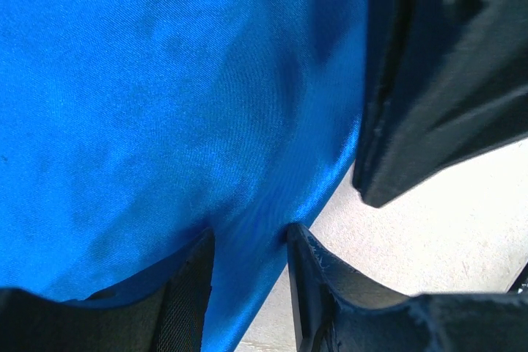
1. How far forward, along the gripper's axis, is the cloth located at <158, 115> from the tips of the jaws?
0.024 m
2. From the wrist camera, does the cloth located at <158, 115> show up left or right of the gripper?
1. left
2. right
1.
